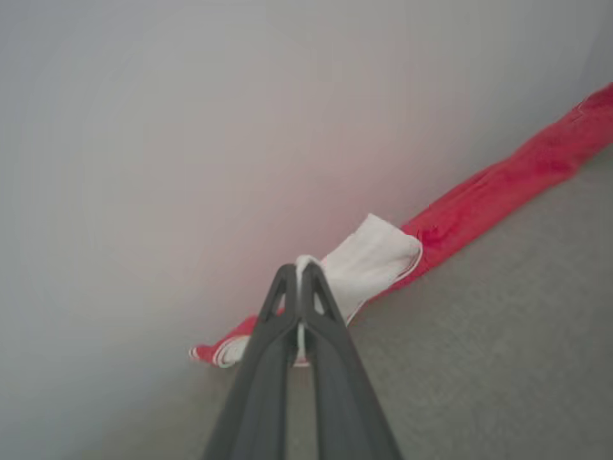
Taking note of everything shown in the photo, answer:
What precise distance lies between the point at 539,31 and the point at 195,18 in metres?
0.309

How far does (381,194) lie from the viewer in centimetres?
33.5

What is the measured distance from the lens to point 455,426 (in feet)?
0.605

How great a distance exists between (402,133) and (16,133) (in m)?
0.293

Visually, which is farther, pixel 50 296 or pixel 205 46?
pixel 50 296

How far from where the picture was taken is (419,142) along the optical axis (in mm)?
312

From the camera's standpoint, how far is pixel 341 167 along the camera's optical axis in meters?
0.293

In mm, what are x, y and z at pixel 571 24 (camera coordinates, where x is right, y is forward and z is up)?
(261, 293, 202)

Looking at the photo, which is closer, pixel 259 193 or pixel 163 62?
pixel 163 62

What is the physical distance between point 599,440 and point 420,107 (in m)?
0.260

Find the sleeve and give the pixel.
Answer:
(373, 259)

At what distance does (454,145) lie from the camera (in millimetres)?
332

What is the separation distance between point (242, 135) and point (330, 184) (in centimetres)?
9.8

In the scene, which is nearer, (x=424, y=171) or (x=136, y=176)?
(x=136, y=176)

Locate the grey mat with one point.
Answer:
(536,358)

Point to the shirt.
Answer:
(504, 186)

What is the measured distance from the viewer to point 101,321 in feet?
0.978

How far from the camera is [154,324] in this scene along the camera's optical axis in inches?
12.86

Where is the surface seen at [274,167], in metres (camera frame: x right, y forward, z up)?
(-0.027, 0.267, 0.053)

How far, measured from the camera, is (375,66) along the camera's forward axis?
24.5 centimetres

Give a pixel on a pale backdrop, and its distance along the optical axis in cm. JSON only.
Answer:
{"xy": [90, 160], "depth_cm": 21.0}
